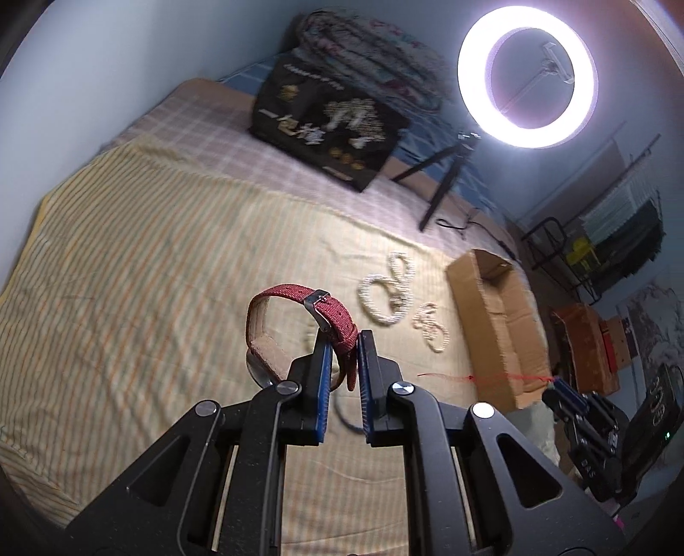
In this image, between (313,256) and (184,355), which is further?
(313,256)

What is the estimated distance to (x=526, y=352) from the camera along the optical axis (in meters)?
0.388

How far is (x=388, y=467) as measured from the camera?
0.706 ft

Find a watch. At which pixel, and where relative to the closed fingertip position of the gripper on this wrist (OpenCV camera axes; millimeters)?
[334, 319], offset (-3, -14, -19)

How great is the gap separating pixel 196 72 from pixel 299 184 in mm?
386

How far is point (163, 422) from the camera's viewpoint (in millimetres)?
150

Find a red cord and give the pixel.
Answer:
(471,377)

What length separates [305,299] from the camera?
0.378 feet

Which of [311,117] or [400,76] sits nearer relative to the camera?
[311,117]

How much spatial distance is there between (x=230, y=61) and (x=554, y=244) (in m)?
2.269

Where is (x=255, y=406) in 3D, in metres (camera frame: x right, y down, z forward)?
(-0.026, 0.041, 0.069)

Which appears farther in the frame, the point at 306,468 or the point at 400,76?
the point at 400,76

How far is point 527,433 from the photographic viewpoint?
0.320m

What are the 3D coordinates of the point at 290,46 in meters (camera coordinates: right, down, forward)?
(-0.217, -0.933, 0.791)

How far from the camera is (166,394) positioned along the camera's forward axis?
0.164m

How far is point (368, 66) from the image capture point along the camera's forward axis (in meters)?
0.837

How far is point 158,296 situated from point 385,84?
1.124 metres

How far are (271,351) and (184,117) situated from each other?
16.56 inches

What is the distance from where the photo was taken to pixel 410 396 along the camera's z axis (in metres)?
0.074
